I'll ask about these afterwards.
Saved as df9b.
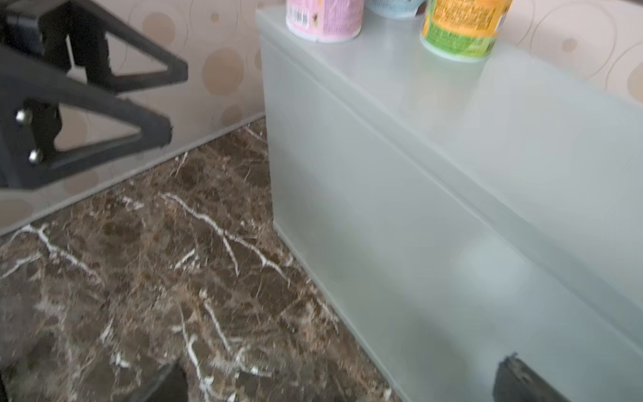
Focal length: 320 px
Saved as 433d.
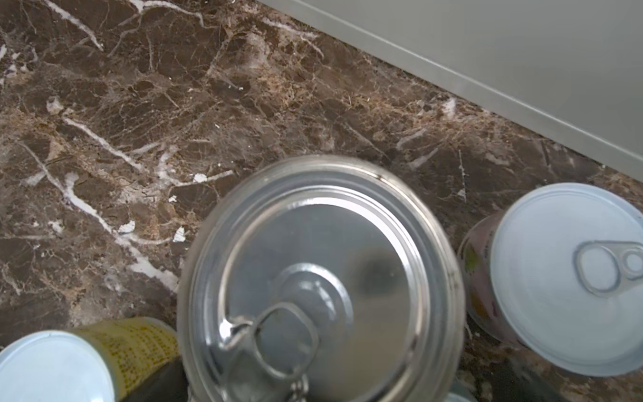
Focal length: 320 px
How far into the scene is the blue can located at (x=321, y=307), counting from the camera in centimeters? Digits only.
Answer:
9.9
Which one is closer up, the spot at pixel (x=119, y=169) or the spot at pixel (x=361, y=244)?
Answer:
spot at pixel (x=361, y=244)
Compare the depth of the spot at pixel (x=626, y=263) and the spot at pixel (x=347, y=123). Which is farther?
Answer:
spot at pixel (x=347, y=123)
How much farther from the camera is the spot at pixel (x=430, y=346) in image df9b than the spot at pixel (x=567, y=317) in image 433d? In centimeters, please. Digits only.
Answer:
19.1
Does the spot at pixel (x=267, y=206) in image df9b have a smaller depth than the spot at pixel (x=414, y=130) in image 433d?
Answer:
No.
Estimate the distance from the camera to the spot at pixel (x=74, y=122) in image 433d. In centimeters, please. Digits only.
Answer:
25.8
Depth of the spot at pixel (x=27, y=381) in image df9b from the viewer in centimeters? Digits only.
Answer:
43.0
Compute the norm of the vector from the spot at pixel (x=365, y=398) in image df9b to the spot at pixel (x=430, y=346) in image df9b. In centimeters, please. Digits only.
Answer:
16.3
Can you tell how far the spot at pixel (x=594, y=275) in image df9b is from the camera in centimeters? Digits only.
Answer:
15.8
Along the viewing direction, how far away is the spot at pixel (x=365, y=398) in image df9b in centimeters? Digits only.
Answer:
42.9
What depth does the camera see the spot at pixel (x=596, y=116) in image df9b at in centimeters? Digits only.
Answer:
25.1
